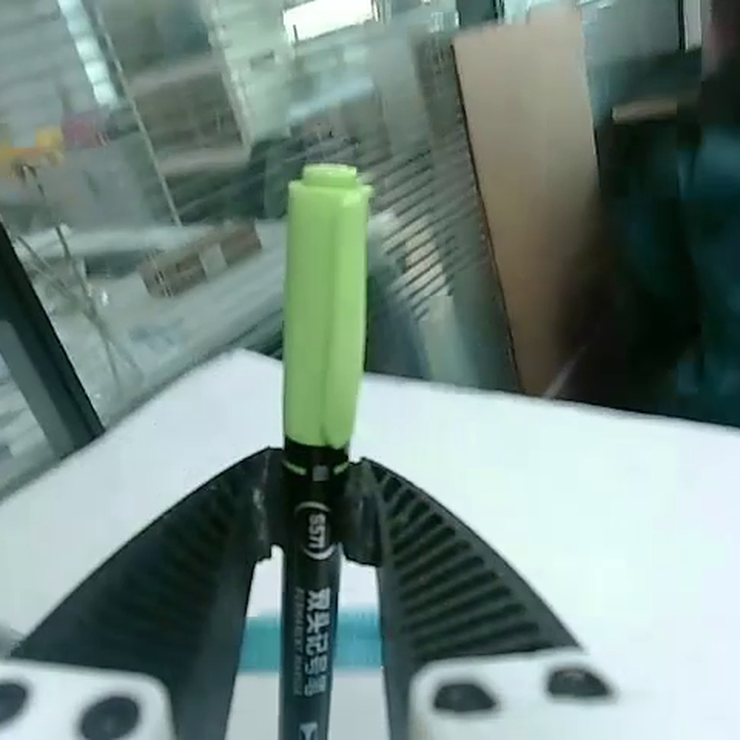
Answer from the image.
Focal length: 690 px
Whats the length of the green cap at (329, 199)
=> 4.9 centimetres
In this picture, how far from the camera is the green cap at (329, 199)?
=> 10.9 centimetres
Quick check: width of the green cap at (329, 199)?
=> 1.3 centimetres
